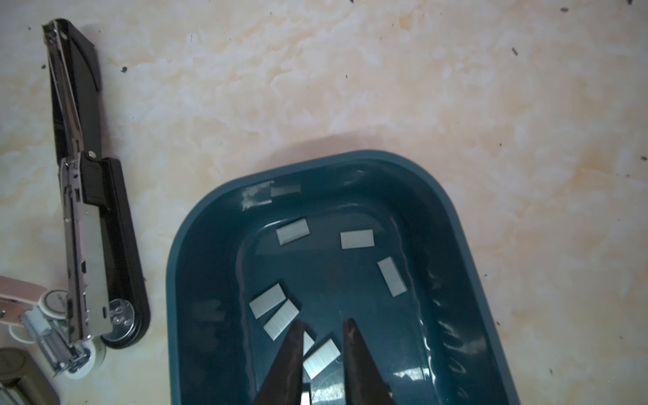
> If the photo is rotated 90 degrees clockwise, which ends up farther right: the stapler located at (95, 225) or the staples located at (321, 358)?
the stapler
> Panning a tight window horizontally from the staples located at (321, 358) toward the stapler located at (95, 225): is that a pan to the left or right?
left
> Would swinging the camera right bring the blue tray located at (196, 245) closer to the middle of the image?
no
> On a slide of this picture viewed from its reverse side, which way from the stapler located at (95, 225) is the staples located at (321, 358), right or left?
left
